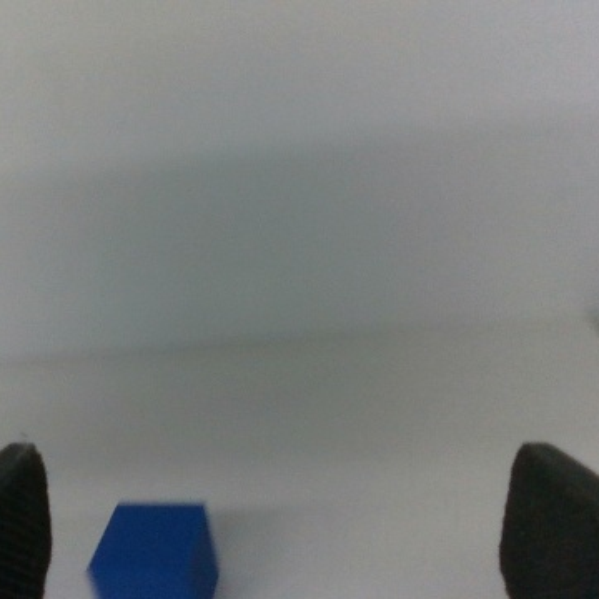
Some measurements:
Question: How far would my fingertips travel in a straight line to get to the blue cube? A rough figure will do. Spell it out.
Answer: two hundred sixty-seven millimetres

